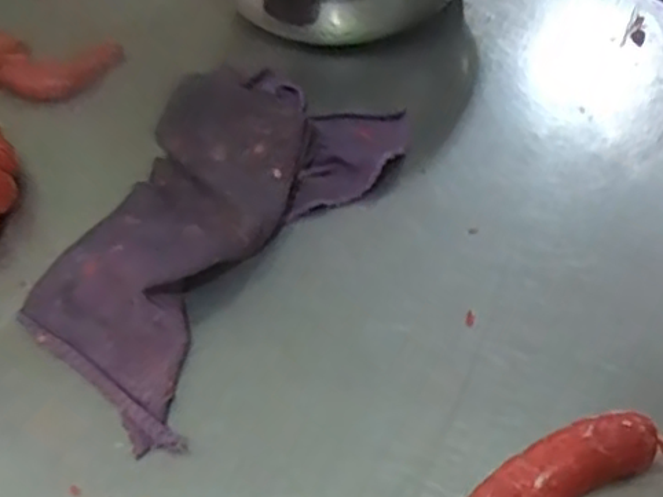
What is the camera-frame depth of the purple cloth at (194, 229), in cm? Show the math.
Edges: (389, 114), (136, 457)
Actual span across the view ≈ 29.8 cm
Apparent span = √((389 - 136)² + (457 - 114)²) = 426 px
Focal length ≈ 800 px
Depth = focal length · actual span / apparent span = 800 · 29.8 / 426 = 56.0 cm
